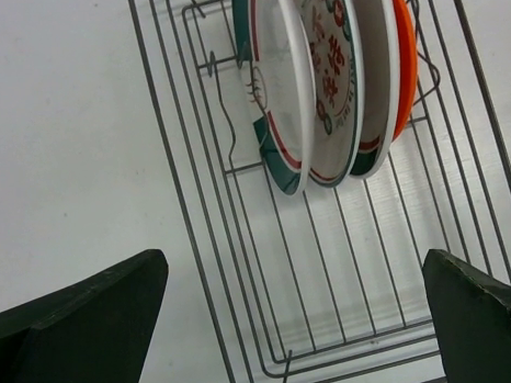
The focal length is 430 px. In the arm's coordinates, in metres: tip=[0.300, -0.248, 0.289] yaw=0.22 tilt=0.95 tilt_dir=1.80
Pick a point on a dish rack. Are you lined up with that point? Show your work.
Dish rack: pixel (309, 277)
Going straight down, the gripper lands at: (307, 245)
Gap right in the picture: about 0.001 m
Gap up in the picture: about -0.032 m
Picture right, in the arm's axes = (cos(yaw), sin(yaw)) = (cos(0.22), sin(0.22)) = (0.976, 0.218)
Picture up, in the arm's axes = (-sin(yaw), cos(yaw)) = (-0.218, 0.976)
Move = gap right * picture right + gap up * picture up = 0.001 * (0.976, 0.218) + (-0.032) * (-0.218, 0.976) = (0.008, -0.031) m
Goal = tip + move = (0.300, -0.248) + (0.008, -0.031) = (0.308, -0.279) m
Length of the move = sqrt(0.008^2 + (-0.031)^2) = 0.032 m
Lined up (within 0.02 m)? 0.032 >= 0.02, so no
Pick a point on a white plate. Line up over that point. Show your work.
White plate: pixel (270, 37)
Going straight down, the gripper lands at: (307, 245)
Gap right in the picture: about -0.030 m
Gap up in the picture: about 0.175 m
Picture right, in the arm's axes = (cos(yaw), sin(yaw)) = (cos(0.22), sin(0.22)) = (0.976, 0.218)
Picture up, in the arm's axes = (-sin(yaw), cos(yaw)) = (-0.218, 0.976)
Move = gap right * picture right + gap up * picture up = -0.030 * (0.976, 0.218) + 0.175 * (-0.218, 0.976) = (-0.067, 0.164) m
Goal = tip + move = (0.300, -0.248) + (-0.067, 0.164) = (0.233, -0.084) m
Length of the move = sqrt((-0.067)^2 + 0.164^2) = 0.177 m
Lined up before the move (within 0.02 m)? 0.177 >= 0.02, so no
